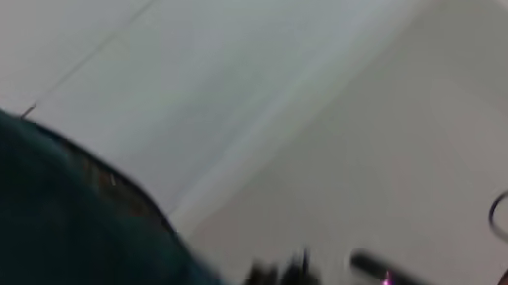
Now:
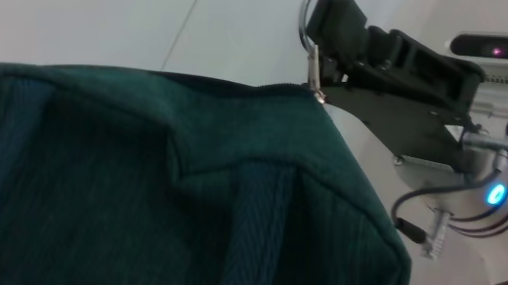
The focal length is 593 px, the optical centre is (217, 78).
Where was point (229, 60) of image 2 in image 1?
[127, 92]
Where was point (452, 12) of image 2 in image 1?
[341, 115]
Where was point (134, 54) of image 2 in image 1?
[36, 58]
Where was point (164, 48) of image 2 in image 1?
[69, 62]
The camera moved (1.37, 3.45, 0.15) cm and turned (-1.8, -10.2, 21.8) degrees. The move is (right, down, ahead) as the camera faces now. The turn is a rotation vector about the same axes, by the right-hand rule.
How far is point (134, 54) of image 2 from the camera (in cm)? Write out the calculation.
Match in image 1: (36, 58)
Lens distortion: small
Corrected for the turn = (36, 58) rotated by (1.8, 10.2, -21.8) degrees = (146, 88)
Parallax in y = 88 - 54 = 34 px
Pixels from centre = 88 - 78 = 10 px
Depth = (focal length * move down - pixels from centre * move ahead) / parallax = (593 * 3.45 - 10 * 0.15) / 34 = (2045.85 - 1.5) / 34 = 2044.35 / 34 = 60.1 cm
